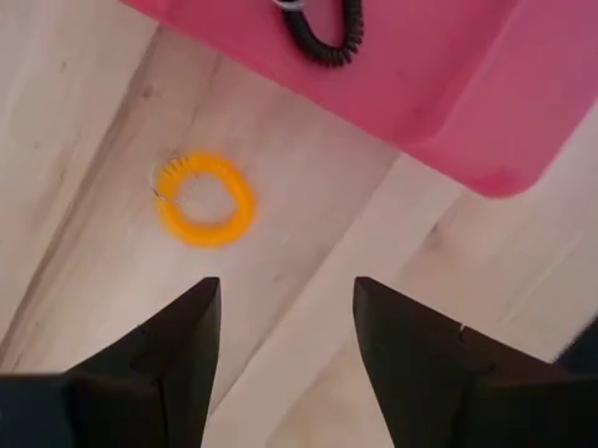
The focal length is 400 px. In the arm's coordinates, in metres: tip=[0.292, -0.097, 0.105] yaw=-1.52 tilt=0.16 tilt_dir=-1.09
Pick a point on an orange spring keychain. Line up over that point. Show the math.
Orange spring keychain: pixel (201, 234)
Going straight down, the gripper lands at: (242, 205)
Offset right in the image ~ -0.023 m
Offset up in the image ~ -0.016 m
Image right, in the arm's axes = (cos(yaw), sin(yaw)) = (cos(-1.52), sin(-1.52)) = (0.051, -0.999)
Image up, in the arm's axes = (-sin(yaw), cos(yaw)) = (0.999, 0.051)
Move = offset right * image right + offset up * image up = -0.023 * (0.051, -0.999) + (-0.016) * (0.999, 0.051) = (-0.017, 0.022) m
Target = tip + move = (0.292, -0.097) + (-0.017, 0.022) = (0.275, -0.075) m
Distance to move = sqrt((-0.017)**2 + 0.022**2) = 0.028 m
Already lined up (within 0.02 m)? 0.028 >= 0.02, so no
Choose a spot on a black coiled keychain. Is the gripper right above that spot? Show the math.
Black coiled keychain: pixel (333, 56)
Going straight down, the gripper lands at: (242, 205)
Offset right in the image ~ 0.044 m
Offset up in the image ~ 0.074 m
Image right, in the arm's axes = (cos(yaw), sin(yaw)) = (cos(-1.52), sin(-1.52)) = (0.051, -0.999)
Image up, in the arm's axes = (-sin(yaw), cos(yaw)) = (0.999, 0.051)
Move = offset right * image right + offset up * image up = 0.044 * (0.051, -0.999) + 0.074 * (0.999, 0.051) = (0.076, -0.040) m
Target = tip + move = (0.292, -0.097) + (0.076, -0.040) = (0.368, -0.137) m
Distance to move = sqrt(0.076**2 + (-0.040)**2) = 0.086 m
Lined up (within 0.02 m)? 0.086 >= 0.02, so no
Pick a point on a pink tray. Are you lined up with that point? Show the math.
Pink tray: pixel (471, 82)
Going straight down, the gripper lands at: (242, 205)
Offset right in the image ~ 0.120 m
Offset up in the image ~ 0.063 m
Image right, in the arm's axes = (cos(yaw), sin(yaw)) = (cos(-1.52), sin(-1.52)) = (0.051, -0.999)
Image up, in the arm's axes = (-sin(yaw), cos(yaw)) = (0.999, 0.051)
Move = offset right * image right + offset up * image up = 0.120 * (0.051, -0.999) + 0.063 * (0.999, 0.051) = (0.069, -0.117) m
Target = tip + move = (0.292, -0.097) + (0.069, -0.117) = (0.361, -0.214) m
Distance to move = sqrt(0.069**2 + (-0.117)**2) = 0.136 m
Lined up (within 0.02 m)? 0.136 >= 0.02, so no
